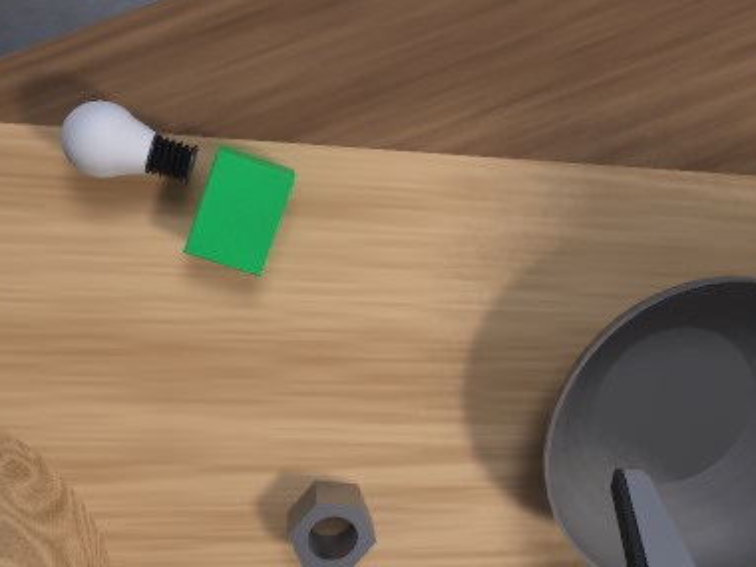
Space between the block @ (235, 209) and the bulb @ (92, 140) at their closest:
0.5 cm
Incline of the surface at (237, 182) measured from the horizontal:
0°
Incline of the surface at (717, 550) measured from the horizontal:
51°
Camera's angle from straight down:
19°
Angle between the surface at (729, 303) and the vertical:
51°
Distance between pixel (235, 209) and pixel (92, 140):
4.3 cm
